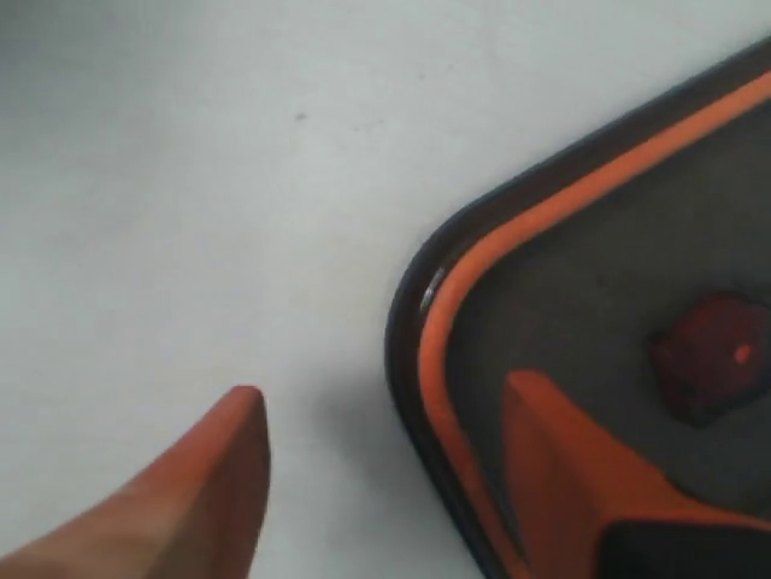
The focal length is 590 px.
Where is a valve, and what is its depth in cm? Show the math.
Pixel: (711, 357)
Endpoints: (692, 307), (744, 404)
Size in the image = √((744 - 692)² + (404 - 307)²) = 110 px
Real size ≈ 3.5 cm
Depth = focal length · real size / size in the image = 590 · 3.5 / 110 = 18.8 cm
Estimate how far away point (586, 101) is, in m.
0.156
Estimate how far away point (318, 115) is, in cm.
14.1
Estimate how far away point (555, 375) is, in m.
0.169
